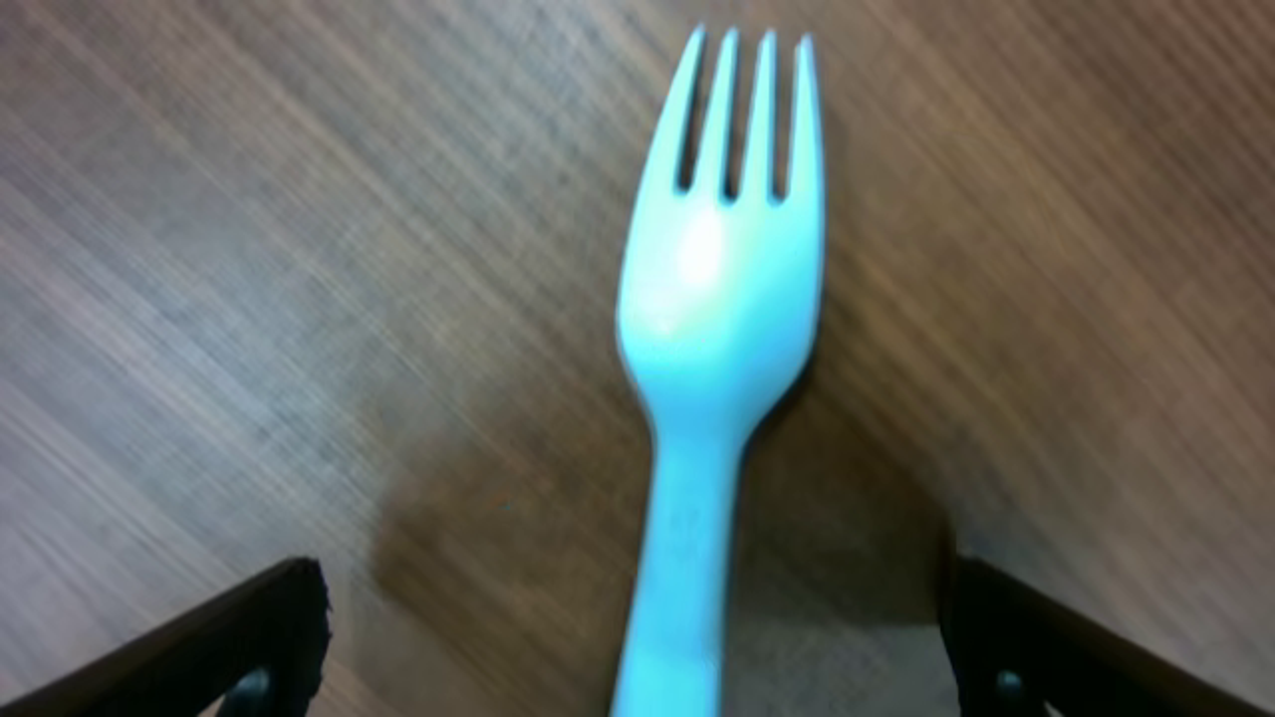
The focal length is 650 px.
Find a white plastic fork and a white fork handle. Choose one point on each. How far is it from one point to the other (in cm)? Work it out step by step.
White plastic fork: at (724, 255), depth ≈ 8.5 cm
White fork handle: at (670, 664), depth ≈ 9.7 cm
Offset across the image ≈ 5.9 cm
Depth offset = 9.7 - 8.5 = 1.2 cm
Straight-line distance = √(offset across the image² + depth offset²) = √(5.9² + 1.2²) = 6.0 cm
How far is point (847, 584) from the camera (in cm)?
9.9
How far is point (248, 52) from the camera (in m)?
0.10
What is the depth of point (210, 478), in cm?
10.8
